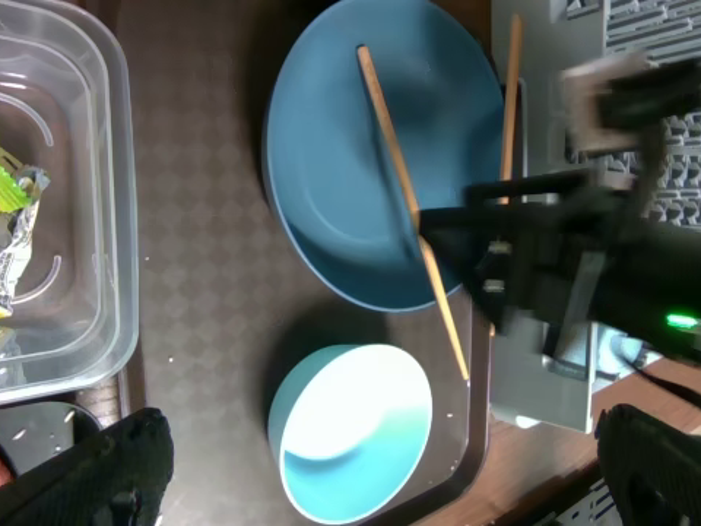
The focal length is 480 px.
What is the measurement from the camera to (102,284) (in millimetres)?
195

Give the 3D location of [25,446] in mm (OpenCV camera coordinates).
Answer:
(-164, 93, 249)

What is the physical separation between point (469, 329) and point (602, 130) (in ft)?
0.845

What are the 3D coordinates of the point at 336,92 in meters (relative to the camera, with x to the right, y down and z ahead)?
(-0.009, -0.114, 0.319)

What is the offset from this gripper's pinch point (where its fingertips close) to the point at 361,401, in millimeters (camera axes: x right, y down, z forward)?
(3, 69, 257)

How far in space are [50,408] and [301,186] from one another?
0.610ft

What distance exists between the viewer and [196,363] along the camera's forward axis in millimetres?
292

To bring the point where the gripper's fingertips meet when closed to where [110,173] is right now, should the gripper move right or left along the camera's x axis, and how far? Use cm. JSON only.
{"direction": "left", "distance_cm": 9.4}

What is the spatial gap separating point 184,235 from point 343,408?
167 millimetres

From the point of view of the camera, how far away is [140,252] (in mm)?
269

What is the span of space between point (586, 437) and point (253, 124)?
535mm

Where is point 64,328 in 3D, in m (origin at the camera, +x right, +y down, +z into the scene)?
(-0.147, 0.034, 0.253)

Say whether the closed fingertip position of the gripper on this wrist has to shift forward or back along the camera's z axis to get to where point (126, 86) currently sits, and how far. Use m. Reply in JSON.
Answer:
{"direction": "forward", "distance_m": 0.078}

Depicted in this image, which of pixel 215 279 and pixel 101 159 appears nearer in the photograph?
pixel 101 159

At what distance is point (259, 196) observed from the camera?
30.3 cm

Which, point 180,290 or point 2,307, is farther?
point 180,290

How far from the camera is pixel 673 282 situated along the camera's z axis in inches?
7.30

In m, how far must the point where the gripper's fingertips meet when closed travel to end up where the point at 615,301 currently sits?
0.155

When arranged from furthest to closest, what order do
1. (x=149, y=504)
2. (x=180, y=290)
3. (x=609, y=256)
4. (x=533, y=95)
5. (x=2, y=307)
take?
(x=533, y=95) → (x=180, y=290) → (x=2, y=307) → (x=609, y=256) → (x=149, y=504)

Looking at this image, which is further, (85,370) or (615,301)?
(615,301)

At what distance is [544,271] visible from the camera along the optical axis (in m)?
0.201

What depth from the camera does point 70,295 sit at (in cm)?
25.4

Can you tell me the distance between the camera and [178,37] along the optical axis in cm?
26.7

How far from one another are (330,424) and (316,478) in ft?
0.122

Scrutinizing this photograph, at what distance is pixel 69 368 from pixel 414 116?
0.898 feet

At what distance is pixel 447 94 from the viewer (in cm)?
35.0

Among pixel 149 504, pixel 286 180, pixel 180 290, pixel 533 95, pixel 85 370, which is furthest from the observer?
pixel 533 95
